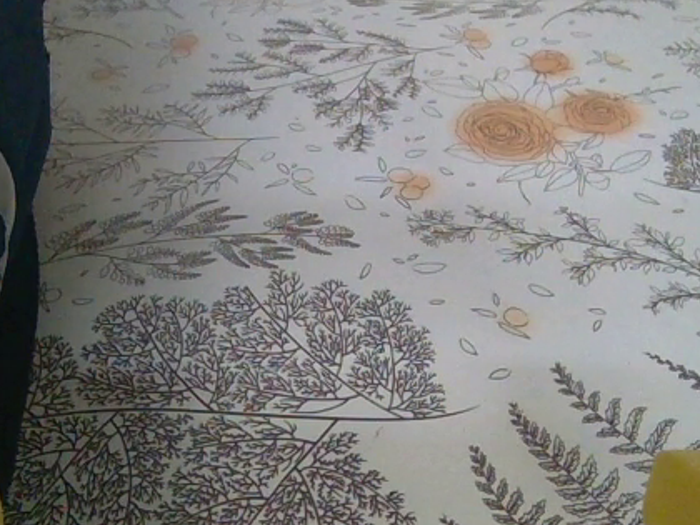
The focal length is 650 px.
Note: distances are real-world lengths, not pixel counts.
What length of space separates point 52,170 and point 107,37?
0.097m

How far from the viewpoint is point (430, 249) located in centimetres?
22.4

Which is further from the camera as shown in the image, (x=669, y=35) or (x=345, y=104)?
(x=669, y=35)

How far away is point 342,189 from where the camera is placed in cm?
24.2

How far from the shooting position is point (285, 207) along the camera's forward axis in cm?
23.6

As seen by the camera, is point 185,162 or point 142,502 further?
point 185,162

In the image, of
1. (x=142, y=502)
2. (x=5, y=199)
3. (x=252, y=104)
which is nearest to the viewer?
(x=5, y=199)

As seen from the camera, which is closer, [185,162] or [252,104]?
[185,162]

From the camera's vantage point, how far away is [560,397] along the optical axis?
18.9 cm

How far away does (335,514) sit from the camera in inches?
6.54

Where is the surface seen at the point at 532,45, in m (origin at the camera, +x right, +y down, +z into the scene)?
(0.086, -0.102, 0.307)

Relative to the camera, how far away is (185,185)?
0.242 metres

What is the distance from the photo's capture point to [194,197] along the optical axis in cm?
23.8

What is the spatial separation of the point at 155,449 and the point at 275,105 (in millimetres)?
155

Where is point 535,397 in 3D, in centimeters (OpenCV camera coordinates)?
(5.2, 3.8, 18.9)

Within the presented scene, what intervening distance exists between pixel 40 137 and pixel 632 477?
17.8 cm

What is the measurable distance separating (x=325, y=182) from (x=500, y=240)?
6.7 cm

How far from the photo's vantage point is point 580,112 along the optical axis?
274mm

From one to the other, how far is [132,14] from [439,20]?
15.6 centimetres

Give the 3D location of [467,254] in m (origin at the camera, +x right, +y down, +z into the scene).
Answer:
(0.039, -0.003, 0.223)

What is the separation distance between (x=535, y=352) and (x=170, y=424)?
10.8 cm

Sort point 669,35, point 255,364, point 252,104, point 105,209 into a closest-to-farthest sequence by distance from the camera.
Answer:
point 255,364
point 105,209
point 252,104
point 669,35

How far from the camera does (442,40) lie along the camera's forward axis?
309mm
